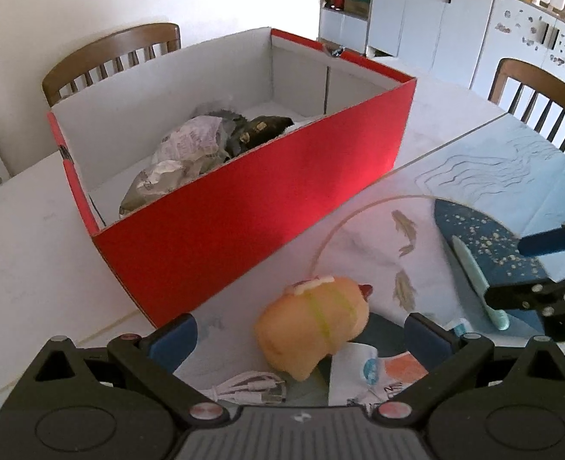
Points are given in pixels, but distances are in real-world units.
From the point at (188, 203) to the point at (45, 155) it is 1064 millimetres.
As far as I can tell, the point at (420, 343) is 111 millimetres from the camera.
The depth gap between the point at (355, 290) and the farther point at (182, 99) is 139 millimetres.
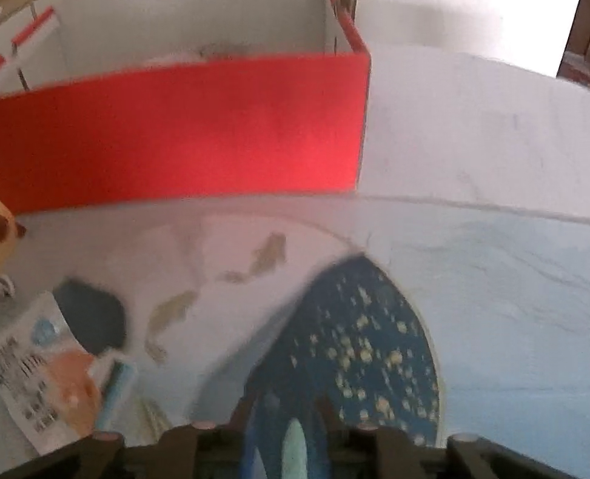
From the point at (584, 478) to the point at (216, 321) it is 229 millimetres.
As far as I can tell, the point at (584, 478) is 182 millimetres from the camera.
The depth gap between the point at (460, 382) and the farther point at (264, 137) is 57 millimetres.
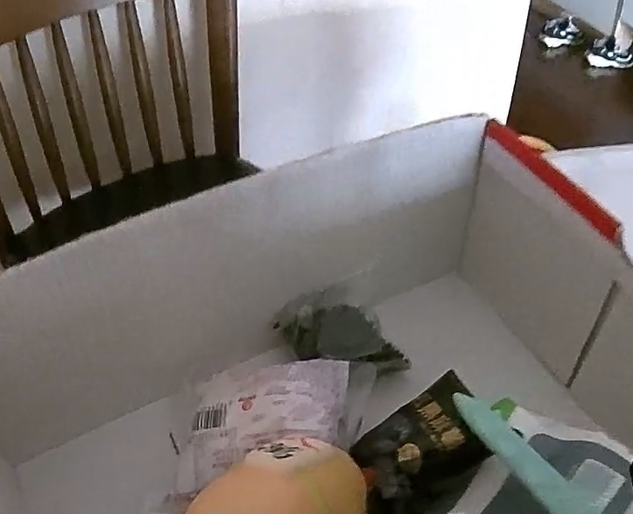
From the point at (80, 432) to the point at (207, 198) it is 134 millimetres.
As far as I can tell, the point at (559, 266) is 305 millimetres from the camera.
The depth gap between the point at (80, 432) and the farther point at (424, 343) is 51 millimetres.
